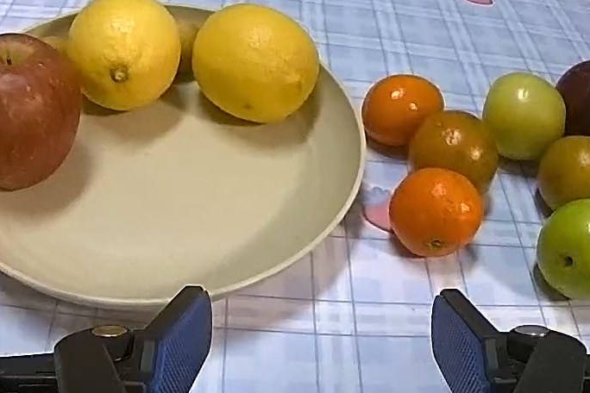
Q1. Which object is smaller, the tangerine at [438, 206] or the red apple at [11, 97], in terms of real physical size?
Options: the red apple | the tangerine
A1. the tangerine

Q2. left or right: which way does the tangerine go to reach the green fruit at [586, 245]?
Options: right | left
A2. right

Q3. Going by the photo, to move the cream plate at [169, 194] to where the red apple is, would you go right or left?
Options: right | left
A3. left

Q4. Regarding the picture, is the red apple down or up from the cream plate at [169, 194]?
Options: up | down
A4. up

